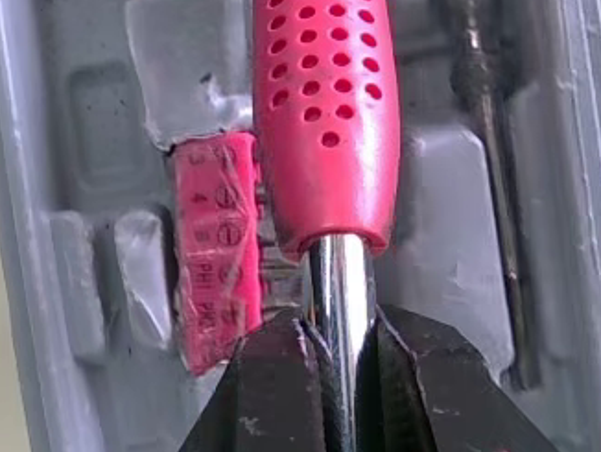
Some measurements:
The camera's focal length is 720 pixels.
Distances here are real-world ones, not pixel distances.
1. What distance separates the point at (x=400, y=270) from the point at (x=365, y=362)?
43 millimeters.
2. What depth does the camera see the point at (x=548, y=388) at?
134 millimeters.
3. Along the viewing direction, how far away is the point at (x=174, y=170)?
139 millimeters.
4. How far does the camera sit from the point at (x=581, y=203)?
131 millimeters.
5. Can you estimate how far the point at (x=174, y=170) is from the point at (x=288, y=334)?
65 millimeters.
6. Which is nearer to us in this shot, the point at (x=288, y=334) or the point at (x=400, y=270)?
The point at (x=288, y=334).
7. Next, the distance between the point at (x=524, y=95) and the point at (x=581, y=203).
23 millimeters.
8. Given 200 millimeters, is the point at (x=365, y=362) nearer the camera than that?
Yes.
